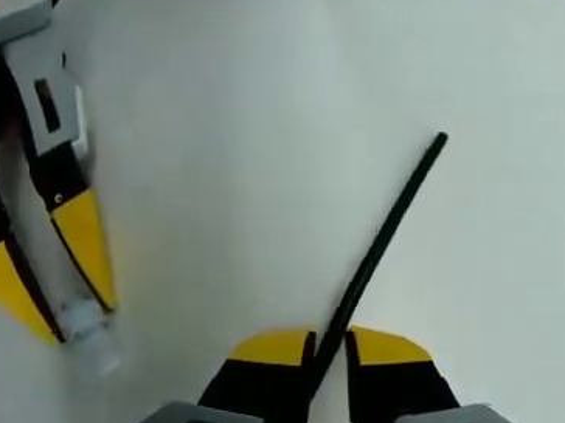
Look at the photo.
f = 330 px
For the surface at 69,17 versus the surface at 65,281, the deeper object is the surface at 69,17.
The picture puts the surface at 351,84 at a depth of 17.4 centimeters.
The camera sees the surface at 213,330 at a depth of 12.7 centimeters.
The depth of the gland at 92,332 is 12.4 centimeters.
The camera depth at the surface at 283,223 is 14.4 centimeters.
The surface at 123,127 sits 16.2 centimeters from the camera.
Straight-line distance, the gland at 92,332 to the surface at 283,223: 10.3 centimeters.
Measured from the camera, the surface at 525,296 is 12.9 centimeters away.
